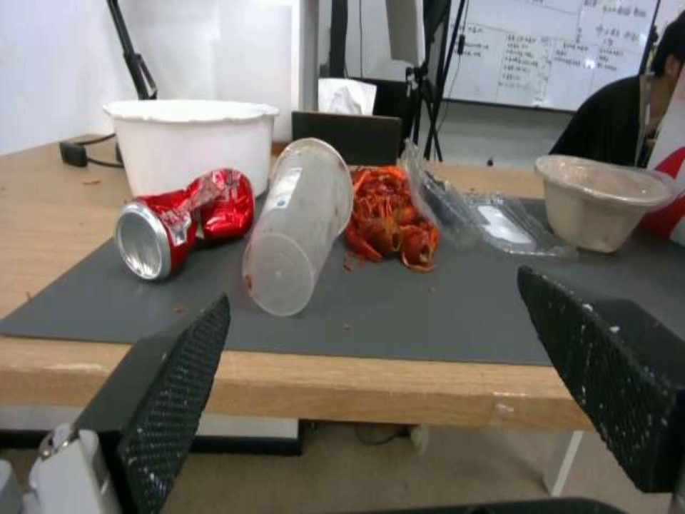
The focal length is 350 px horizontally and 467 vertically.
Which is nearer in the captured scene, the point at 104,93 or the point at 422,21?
the point at 104,93

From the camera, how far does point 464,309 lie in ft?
1.02

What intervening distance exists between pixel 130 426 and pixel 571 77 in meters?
3.07

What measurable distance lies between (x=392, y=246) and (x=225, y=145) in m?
0.23

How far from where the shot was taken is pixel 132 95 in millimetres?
797

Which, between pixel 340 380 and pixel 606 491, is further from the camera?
pixel 606 491

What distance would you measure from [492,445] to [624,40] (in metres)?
2.45

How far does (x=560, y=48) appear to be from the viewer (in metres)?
2.38

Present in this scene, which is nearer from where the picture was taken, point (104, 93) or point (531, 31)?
point (104, 93)

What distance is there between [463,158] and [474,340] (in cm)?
271.4

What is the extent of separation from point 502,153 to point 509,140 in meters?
0.09

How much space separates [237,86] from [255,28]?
9.8 cm

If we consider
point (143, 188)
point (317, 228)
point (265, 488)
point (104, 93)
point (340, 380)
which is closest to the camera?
point (340, 380)

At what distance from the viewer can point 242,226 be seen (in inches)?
15.12

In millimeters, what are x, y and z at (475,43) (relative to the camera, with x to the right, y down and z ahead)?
(912, -1112, 2353)

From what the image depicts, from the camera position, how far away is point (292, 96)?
0.77 metres

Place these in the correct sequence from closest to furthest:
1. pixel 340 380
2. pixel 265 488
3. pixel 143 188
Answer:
1. pixel 340 380
2. pixel 143 188
3. pixel 265 488

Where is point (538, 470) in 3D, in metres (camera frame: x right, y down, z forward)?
(0.669, 0.538, 1.173)

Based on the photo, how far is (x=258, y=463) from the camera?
1.11 m

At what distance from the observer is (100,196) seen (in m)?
0.49

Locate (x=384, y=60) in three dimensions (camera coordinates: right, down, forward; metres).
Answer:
(0.320, -1.114, 2.569)

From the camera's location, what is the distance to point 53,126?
0.80 meters

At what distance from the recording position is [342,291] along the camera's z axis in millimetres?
323
